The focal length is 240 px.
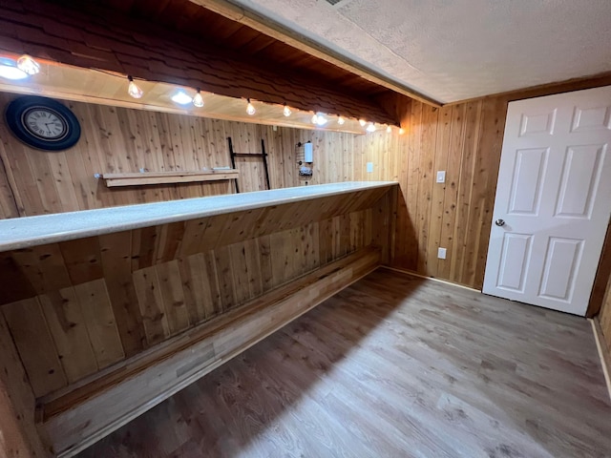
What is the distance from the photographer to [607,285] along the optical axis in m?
1.97

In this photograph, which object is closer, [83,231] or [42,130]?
[83,231]

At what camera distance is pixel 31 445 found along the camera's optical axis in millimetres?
1012

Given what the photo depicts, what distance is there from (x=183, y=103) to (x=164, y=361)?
1685mm

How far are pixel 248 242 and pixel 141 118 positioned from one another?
2662 mm

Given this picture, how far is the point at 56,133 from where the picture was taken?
2.70 m

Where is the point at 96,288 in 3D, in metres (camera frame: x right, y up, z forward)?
(-1.18, -0.34, 1.37)

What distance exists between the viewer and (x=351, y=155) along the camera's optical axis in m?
3.45

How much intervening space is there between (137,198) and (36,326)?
2420 mm

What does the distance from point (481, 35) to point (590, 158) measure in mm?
1634

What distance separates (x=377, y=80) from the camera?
1.77 metres

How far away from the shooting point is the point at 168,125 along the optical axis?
11.6ft

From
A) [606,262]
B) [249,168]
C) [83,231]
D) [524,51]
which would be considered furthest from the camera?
[249,168]

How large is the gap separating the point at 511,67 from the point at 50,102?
4.26m

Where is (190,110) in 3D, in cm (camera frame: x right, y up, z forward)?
(-85, 88, 180)

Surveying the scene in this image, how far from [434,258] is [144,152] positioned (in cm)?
405

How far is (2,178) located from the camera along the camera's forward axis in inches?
97.0

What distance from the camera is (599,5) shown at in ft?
3.11

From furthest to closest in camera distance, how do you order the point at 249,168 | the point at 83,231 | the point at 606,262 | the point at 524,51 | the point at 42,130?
the point at 249,168, the point at 42,130, the point at 606,262, the point at 524,51, the point at 83,231

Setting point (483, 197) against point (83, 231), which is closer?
point (83, 231)

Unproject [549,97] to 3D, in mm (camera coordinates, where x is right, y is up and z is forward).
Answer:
(2016, 1085, 2006)

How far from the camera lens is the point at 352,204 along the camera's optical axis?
278 centimetres

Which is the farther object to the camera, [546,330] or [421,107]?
[421,107]
